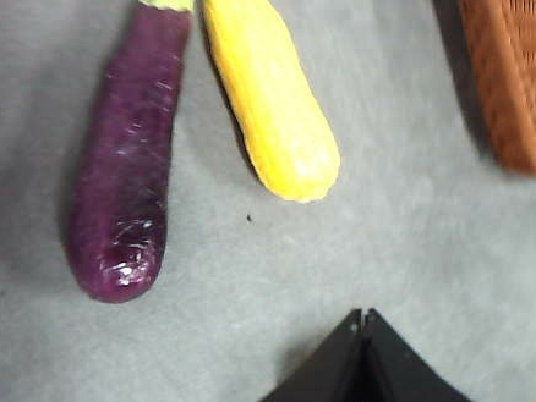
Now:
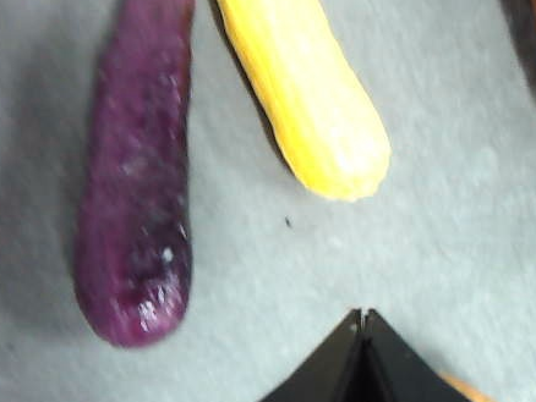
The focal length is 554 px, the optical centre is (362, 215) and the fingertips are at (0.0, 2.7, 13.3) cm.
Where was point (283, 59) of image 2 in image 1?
[258, 80]
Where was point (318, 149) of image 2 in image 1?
[280, 155]
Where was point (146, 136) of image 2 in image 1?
[140, 127]
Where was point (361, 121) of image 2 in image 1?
[318, 137]
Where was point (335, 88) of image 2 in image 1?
[299, 108]
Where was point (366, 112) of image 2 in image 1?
[324, 132]
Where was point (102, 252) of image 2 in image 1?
[94, 214]
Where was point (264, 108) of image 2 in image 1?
[238, 119]
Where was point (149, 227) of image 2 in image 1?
[136, 200]
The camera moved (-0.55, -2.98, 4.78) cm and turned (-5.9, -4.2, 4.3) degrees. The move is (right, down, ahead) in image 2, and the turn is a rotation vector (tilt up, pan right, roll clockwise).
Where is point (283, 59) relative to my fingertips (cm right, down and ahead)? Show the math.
In image 1: (258, 80)
Lens distortion: small
With the camera's turn undone = (258, 80) rotated by (5.9, 4.2, -4.3) degrees = (285, 27)
Disparity in y = 27 - 59 = -32 px
Pixels from centre = 27 - 215 = -188 px
Depth = (focal length × move down - pixels from centre × move ahead) / disparity = (554 × (-2.98) - (-188) × 4.78) / (-32) = (-1650.92 - (-898.64)) / (-32) = -752.28 / (-32) = 23.5 cm
Right of the camera = (x - centre x) × depth / focal length = (283 - 362) × 23.5 / 554 = -3.4 cm
Down from the camera = (y - centre y) × depth / focal length = (59 - 215) × 23.5 / 554 = -6.6 cm
From the fingertips = (right, down, depth) - fingertips = (-3.4, -6.6, 23.5) - (0.0, 2.7, 13.3) = (-3.4, -9.3, 10.2) cm
Between the fingers? no
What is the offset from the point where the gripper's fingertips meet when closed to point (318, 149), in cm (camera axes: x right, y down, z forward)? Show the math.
In image 1: (280, 155)
Lens distortion: small
With the camera's turn undone = (280, 155) rotated by (5.9, 4.2, -4.3) degrees = (314, 102)
Disparity in y = 102 - 149 = -47 px
Pixels from centre = 102 - 215 = -113 px
Depth = (focal length × move down - pixels from centre × move ahead) / disparity = (554 × (-2.98) - (-113) × 4.78) / (-47) = (-1650.92 - (-540.14)) / (-47) = -1110.78 / (-47) = 23.6 cm
Right of the camera = (x - centre x) × depth / focal length = (318 - 362) × 23.6 / 554 = -1.9 cm
Down from the camera = (y - centre y) × depth / focal length = (149 - 215) × 23.6 / 554 = -2.8 cm
From the fingertips = (right, down, depth) - fingertips = (-1.9, -2.8, 23.6) - (0.0, 2.7, 13.3) = (-1.9, -5.5, 10.3) cm
Between the fingers? no
